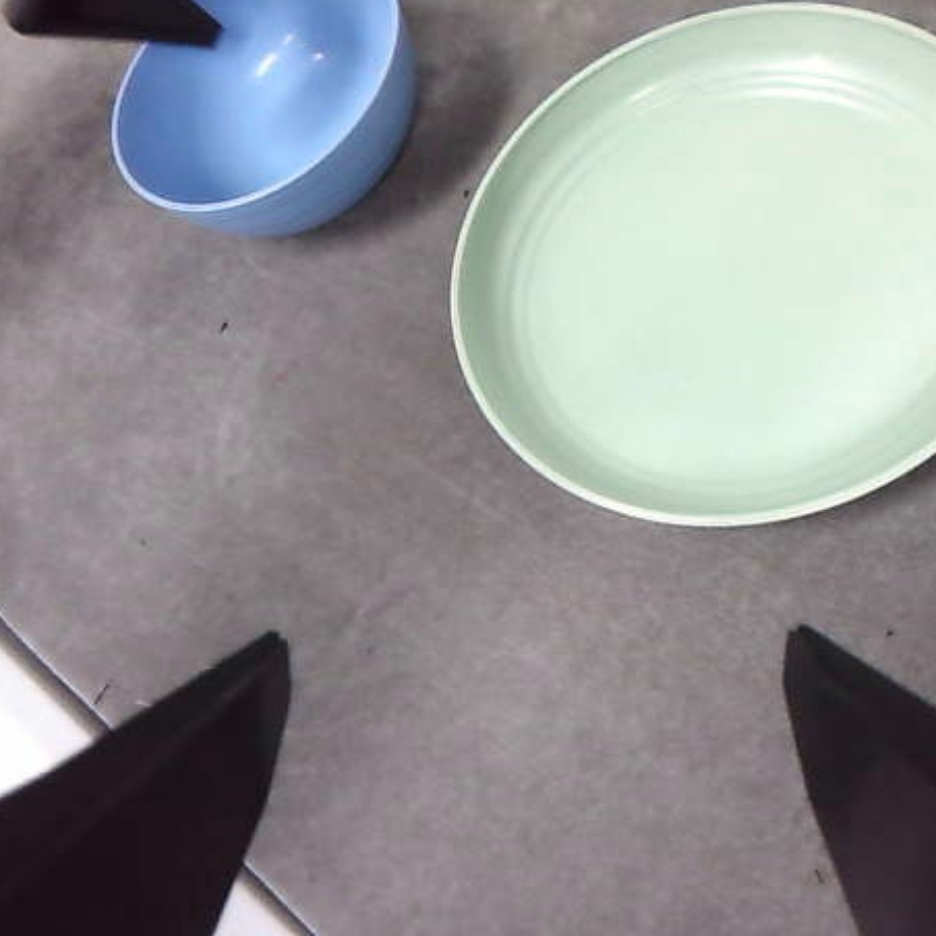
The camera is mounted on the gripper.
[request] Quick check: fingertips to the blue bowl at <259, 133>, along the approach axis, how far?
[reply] Looks like 35.5 cm.
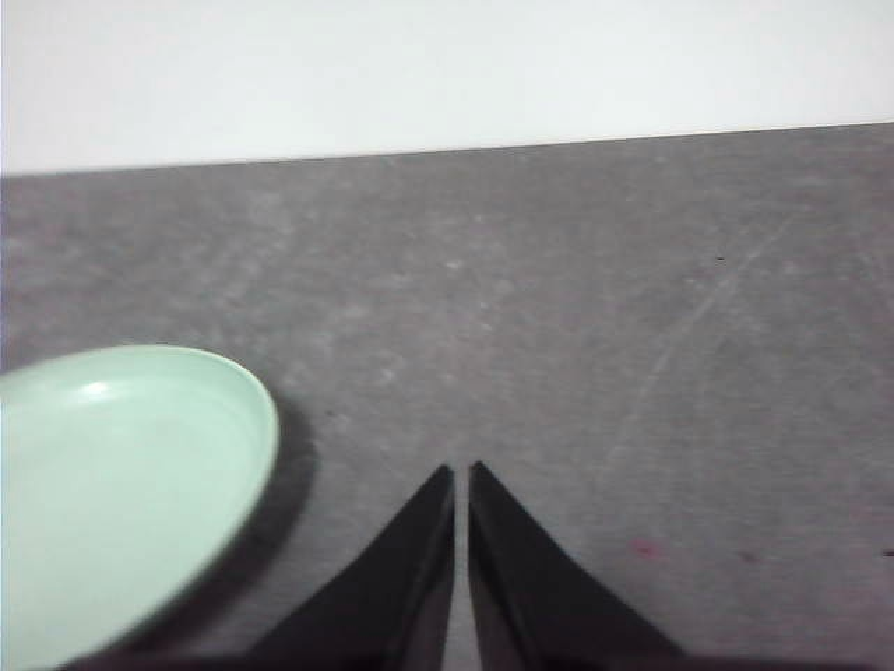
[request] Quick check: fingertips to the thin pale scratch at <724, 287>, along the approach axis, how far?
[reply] Looks like 28.4 cm.
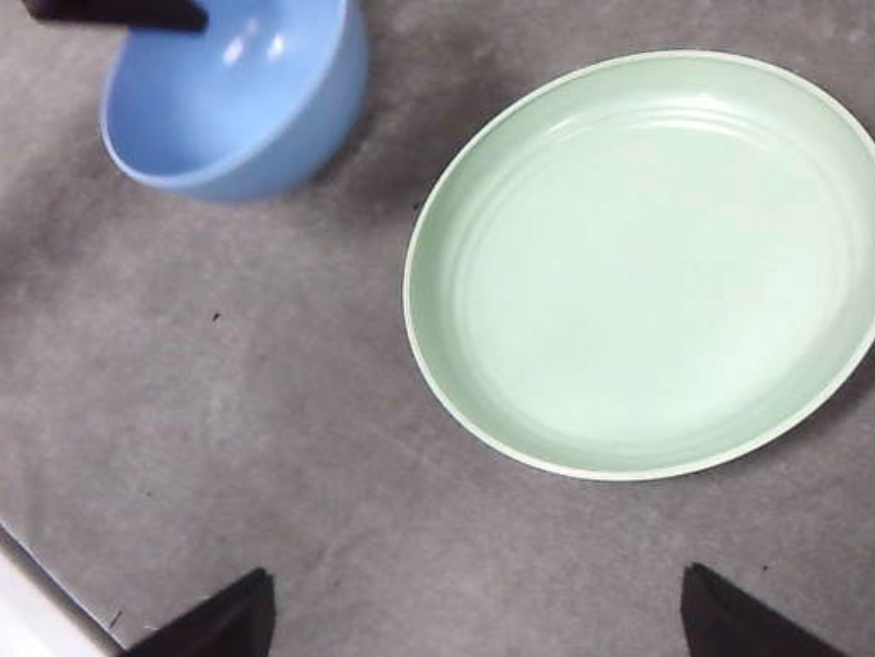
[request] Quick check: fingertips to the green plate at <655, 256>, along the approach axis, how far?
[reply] Looks like 23.4 cm.
